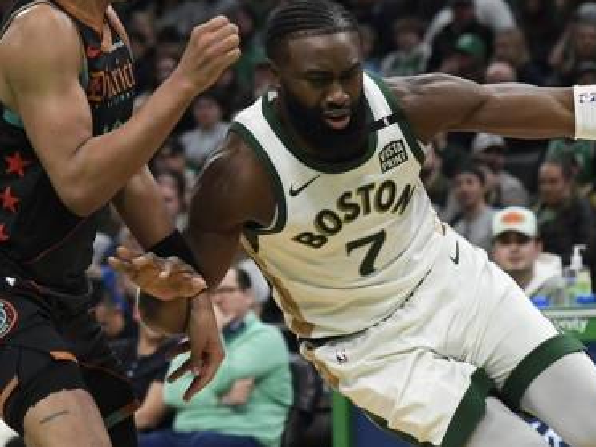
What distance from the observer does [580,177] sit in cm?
1254

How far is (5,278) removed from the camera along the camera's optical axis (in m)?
4.81

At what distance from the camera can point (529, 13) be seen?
50.4ft

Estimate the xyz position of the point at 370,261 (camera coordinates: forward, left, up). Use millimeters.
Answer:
(5183, -205, -107)

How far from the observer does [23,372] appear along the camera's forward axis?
4.63m

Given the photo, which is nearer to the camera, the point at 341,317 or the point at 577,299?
the point at 341,317

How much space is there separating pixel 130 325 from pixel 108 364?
21.2ft

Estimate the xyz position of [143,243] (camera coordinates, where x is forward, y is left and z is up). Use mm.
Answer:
(5149, 430, -56)

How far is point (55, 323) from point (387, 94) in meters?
1.16

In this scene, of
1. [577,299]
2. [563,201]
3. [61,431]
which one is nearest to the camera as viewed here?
[61,431]

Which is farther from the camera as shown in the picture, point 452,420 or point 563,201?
point 563,201

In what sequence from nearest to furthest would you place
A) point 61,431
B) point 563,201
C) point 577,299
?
point 61,431
point 577,299
point 563,201

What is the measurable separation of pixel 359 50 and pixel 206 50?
63cm

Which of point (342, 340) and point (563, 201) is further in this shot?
point (563, 201)

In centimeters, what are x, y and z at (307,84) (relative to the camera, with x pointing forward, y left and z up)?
(505, -3, 38)

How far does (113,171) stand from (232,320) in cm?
575

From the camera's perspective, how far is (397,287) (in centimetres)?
518

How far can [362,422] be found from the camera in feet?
31.8

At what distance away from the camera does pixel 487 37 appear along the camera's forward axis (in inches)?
586

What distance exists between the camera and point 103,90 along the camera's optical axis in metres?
4.88

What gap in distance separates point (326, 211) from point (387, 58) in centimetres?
1049

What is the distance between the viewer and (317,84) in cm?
504

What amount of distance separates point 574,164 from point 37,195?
8.04 meters
